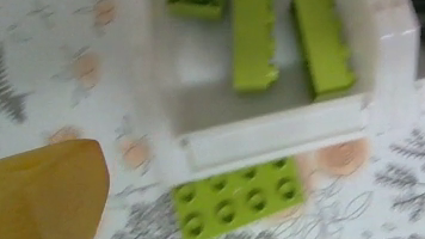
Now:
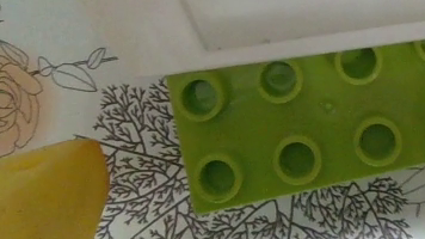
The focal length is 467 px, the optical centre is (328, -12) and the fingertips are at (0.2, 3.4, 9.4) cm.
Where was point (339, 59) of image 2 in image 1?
[241, 172]
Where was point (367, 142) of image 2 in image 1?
[253, 205]
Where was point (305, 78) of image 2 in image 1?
[228, 181]
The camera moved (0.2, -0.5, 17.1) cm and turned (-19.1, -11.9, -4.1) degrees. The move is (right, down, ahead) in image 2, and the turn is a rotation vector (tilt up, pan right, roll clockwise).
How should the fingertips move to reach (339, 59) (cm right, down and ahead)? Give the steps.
Same point in image 1: (241, 172)
Lens distortion: small
With the camera's turn undone = (241, 172) rotated by (19.1, 11.9, 4.1) degrees = (336, 3)
Disparity in y = 3 - 59 = -56 px
Pixels from centre = 3 - (-12) = 15 px
Depth = (focal length * move down - pixels from centre * move ahead) / disparity = (467 * (-0.5) - 15 * 17.1) / (-56) = (-233.5 - 256.5) / (-56) = -490 / (-56) = 8.8 cm
Right of the camera = (x - centre x) * depth / focal length = (339 - 328) * 8.8 / 467 = 0.2 cm
Down from the camera = (y - centre y) * depth / focal length = (59 - (-12)) * 8.8 / 467 = 1.3 cm
Offset = (right, down, depth) - fingertips = (0.2, 1.3, 8.8) - (0.2, 3.4, 9.4) = (0.0, -2.1, -0.6) cm
Is that point where the fingertips would close? no
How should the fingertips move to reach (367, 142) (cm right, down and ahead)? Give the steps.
Same point in image 1: (253, 205)
Lens distortion: small
With the camera's turn undone = (253, 205) rotated by (19.1, 11.9, 4.1) degrees = (345, 32)
Disparity in y = 32 - 142 = -110 px
Pixels from centre = 32 - (-12) = 44 px
Depth = (focal length * move down - pixels from centre * move ahead) / disparity = (467 * (-0.5) - 44 * 17.1) / (-110) = (-233.5 - 752.4) / (-110) = -985.9 / (-110) = 9.0 cm
Right of the camera = (x - centre x) * depth / focal length = (367 - 328) * 9.0 / 467 = 0.8 cm
Down from the camera = (y - centre y) * depth / focal length = (142 - (-12)) * 9.0 / 467 = 3.0 cm
Offset = (right, down, depth) - fingertips = (0.8, 3.0, 9.0) - (0.2, 3.4, 9.4) = (0.6, -0.4, -0.4) cm
Is that point where the fingertips would close? yes
